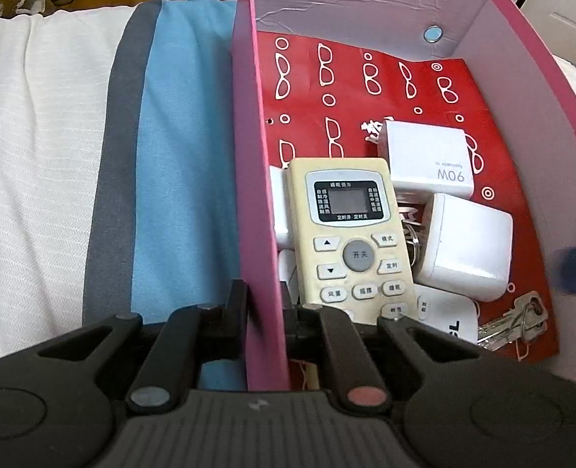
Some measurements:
### Compute the depth of the spot at (325, 132) in camera coordinates.
24.5 centimetres from the camera.

### Estimate the true distance between the spot at (427, 240) and the spot at (544, 191).
The distance is about 11.0 centimetres.

### What distance is the spot at (552, 301) from the camera at?
Roughly 20.9 centimetres.

### From where the camera stands, is the spot at (400, 72) or the spot at (427, 240) closer?
The spot at (427, 240) is the nearer one.

